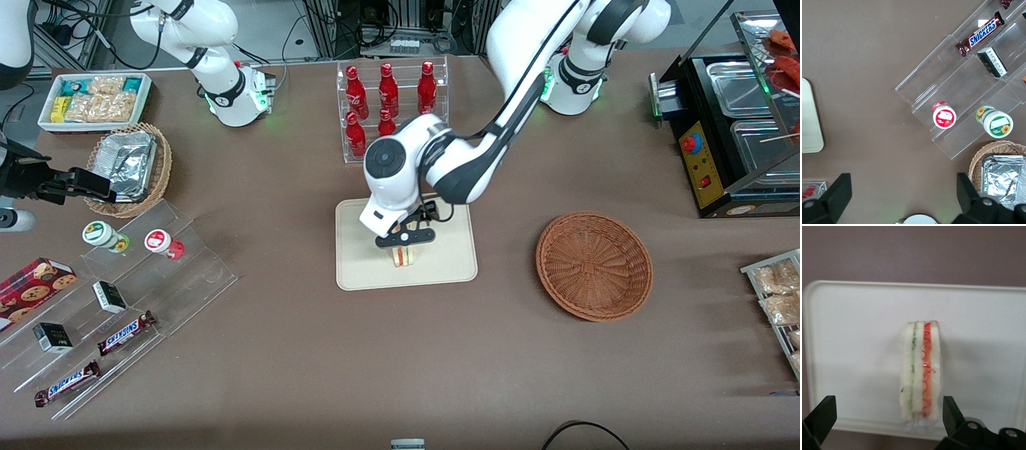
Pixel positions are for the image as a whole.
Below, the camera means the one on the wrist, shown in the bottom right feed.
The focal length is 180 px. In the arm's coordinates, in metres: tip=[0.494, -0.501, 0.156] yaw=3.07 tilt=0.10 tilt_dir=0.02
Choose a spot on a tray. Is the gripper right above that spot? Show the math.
Tray: pixel (848, 319)
Going straight down, the gripper lands at: (901, 367)
Gap right in the picture: about -0.097 m
Gap up in the picture: about 0.063 m
Picture right, in the arm's axes = (cos(yaw), sin(yaw)) = (cos(3.07), sin(3.07)) = (-0.997, 0.072)
Picture up, in the arm's axes = (-sin(yaw), cos(yaw)) = (-0.072, -0.997)
Move = gap right * picture right + gap up * picture up = -0.097 * (-0.997, 0.072) + 0.063 * (-0.072, -0.997) = (0.092, -0.070) m
Target = tip + move = (0.494, -0.501) + (0.092, -0.070) = (0.586, -0.571) m
Distance to move = sqrt(0.092^2 + (-0.070)^2) = 0.116 m
Lined up (within 0.02 m)? 0.116 >= 0.02, so no
